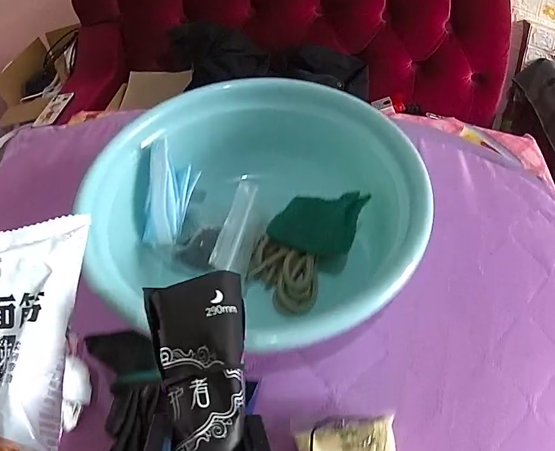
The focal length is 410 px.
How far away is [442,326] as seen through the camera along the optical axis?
31.1 cm

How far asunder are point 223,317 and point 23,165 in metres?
0.500

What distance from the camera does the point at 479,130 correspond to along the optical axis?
515mm

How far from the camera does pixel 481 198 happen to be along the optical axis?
0.397m

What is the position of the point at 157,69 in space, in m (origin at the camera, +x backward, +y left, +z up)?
(-1.111, 0.329, 0.482)

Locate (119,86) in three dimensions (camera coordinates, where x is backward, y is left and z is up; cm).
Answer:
(-108.7, 44.0, 43.2)

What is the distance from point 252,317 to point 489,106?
1.106 meters

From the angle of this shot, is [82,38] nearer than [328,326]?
No

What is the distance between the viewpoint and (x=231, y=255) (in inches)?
12.21

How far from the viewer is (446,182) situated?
0.415m

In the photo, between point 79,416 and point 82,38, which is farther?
point 82,38

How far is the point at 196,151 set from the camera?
1.289 feet

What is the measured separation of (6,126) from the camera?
3.398 feet

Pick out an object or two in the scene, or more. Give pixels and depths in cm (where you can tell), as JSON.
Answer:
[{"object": "coiled cord", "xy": [290, 278]}, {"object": "red sofa", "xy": [294, 6], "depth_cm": 99.6}, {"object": "teal basin", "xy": [398, 176], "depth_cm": 31.4}, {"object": "purple quilted table", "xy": [510, 360], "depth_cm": 28.5}, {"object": "green cloth", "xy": [316, 225], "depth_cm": 33.5}, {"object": "black pouch", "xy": [205, 386], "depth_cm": 10.5}]

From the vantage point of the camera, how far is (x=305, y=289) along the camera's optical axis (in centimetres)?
32.4

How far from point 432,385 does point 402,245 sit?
11.5 centimetres

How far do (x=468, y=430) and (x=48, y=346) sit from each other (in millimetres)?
286

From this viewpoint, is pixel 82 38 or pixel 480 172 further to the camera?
pixel 82 38
